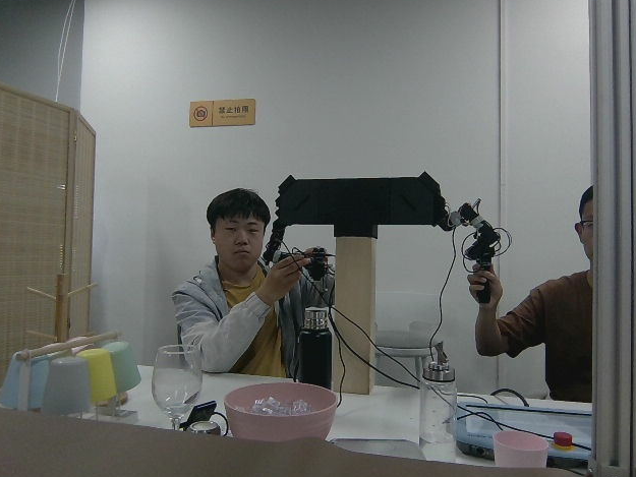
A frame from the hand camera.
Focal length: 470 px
What's the depth to the spot at (168, 214)?
a: 4.55 meters b: 2.70 meters
Answer:
b
How far is the spot at (453, 56) from where the picture was taken?
a: 1.55 meters b: 2.42 meters
Answer:
b
Give me the range from the camera to the spot at (100, 102).
a: 0.69 meters b: 1.40 meters c: 2.84 meters
Answer:
c
Report the depth value at the spot at (437, 301).
a: 2.33 meters b: 4.35 meters c: 1.25 meters d: 0.67 meters
Answer:
a
Tell which is farther away: the spot at (68, 114) or the spot at (480, 44).
a: the spot at (480, 44) b: the spot at (68, 114)
Answer:
a
